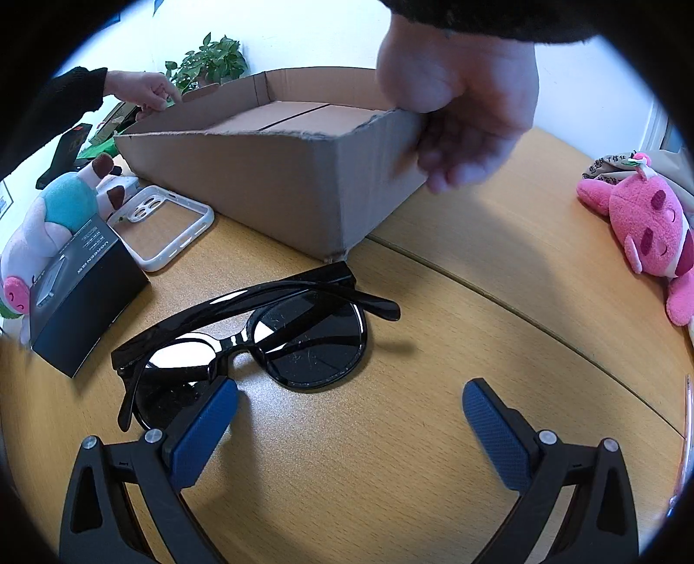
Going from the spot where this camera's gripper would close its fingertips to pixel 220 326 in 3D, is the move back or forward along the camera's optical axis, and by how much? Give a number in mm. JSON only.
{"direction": "forward", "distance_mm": 22}

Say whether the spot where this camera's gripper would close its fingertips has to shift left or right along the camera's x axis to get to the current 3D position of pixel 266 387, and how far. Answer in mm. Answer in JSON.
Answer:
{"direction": "left", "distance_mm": 46}

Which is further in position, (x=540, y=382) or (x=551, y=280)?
(x=551, y=280)

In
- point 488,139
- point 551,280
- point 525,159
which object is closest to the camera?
point 488,139

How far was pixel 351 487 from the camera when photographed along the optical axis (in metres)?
0.104

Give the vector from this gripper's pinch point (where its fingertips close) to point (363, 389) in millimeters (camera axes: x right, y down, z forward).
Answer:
(7, 10, 5)

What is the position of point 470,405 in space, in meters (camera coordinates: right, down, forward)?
(0.054, 0.046, 0.103)

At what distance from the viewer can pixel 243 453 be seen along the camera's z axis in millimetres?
111

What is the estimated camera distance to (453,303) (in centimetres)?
16.6

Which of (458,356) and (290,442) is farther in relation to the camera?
(458,356)

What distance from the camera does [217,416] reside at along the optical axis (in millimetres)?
91

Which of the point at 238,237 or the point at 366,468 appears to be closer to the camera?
the point at 366,468

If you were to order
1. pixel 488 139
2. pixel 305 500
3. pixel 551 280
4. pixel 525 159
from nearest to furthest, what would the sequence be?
pixel 305 500 < pixel 488 139 < pixel 551 280 < pixel 525 159

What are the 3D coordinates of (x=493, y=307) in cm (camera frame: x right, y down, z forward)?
(9.9, 0.5, 16.4)

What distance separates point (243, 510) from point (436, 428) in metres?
0.107

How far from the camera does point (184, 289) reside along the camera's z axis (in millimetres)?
172

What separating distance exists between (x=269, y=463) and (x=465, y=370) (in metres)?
0.117

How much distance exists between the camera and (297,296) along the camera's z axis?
0.156 metres

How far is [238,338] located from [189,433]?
7.9cm

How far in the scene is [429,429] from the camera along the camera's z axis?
120mm

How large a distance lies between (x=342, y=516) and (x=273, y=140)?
179mm

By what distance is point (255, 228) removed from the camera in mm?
200

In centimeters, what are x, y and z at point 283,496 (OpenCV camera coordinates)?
(-3.1, 9.3, 10.0)

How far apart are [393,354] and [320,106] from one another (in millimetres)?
471

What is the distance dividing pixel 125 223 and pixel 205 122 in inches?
11.41

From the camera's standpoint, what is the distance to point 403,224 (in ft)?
0.697

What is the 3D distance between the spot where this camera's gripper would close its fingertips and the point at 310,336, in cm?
3.3
